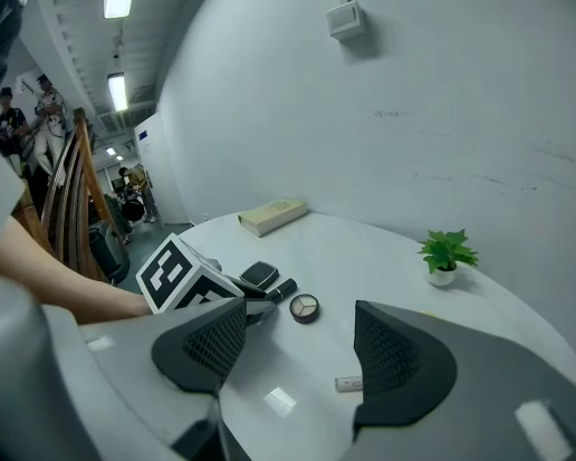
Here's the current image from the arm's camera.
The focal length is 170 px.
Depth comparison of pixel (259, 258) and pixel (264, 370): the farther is pixel (259, 258).
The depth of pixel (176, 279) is 0.134 meters.
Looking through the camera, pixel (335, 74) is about 0.347 meters away.
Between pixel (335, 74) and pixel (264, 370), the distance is 0.661 meters.
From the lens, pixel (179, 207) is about 2.883 meters away.
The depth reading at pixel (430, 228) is 0.356 meters.
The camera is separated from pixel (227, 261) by 0.448 meters.
